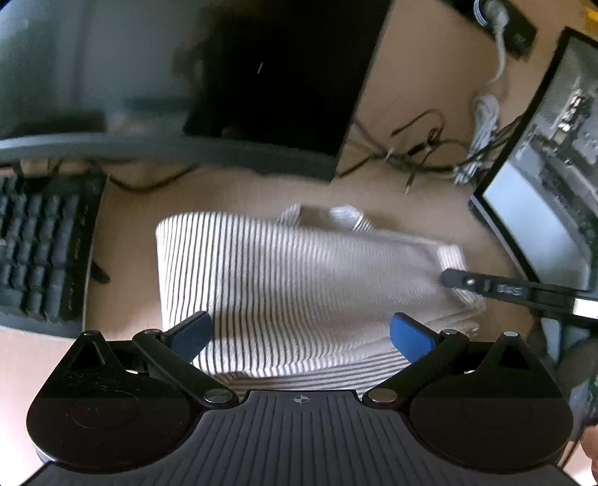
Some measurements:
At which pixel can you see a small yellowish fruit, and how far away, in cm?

I don't see any small yellowish fruit in this image.

Quick sanity check: the black monitor @ (283, 75) more than 8 cm out from the camera?

yes

Can you tell how far the tan desk @ (392, 104) is from the camera? Use a full sentence.

The tan desk @ (392, 104) is at a depth of 34.4 cm.

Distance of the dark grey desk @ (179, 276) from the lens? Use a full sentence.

I don't see a dark grey desk.

